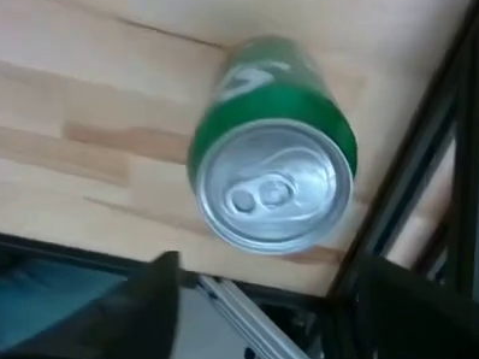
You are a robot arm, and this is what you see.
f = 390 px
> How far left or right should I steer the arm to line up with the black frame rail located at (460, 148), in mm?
Probably 96 mm to the right.
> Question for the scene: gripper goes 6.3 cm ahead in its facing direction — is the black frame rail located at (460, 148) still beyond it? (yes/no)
Yes.
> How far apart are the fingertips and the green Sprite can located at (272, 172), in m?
The gap is 0.036 m.
